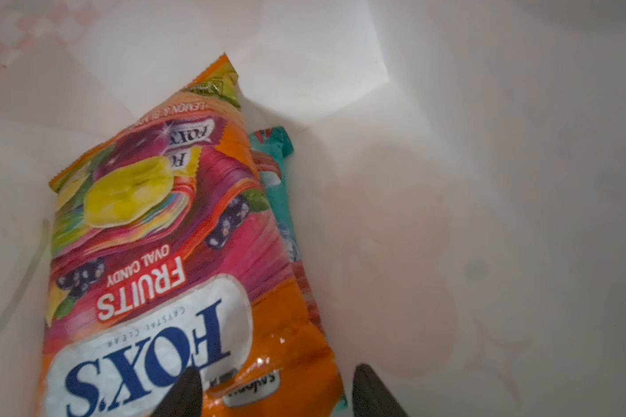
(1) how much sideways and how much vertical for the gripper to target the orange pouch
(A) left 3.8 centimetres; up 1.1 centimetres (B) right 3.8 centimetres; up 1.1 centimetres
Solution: (A) left 3.8 centimetres; up 1.1 centimetres
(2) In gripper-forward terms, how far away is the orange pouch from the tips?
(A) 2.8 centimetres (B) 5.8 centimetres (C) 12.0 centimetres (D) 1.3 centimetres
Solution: (A) 2.8 centimetres
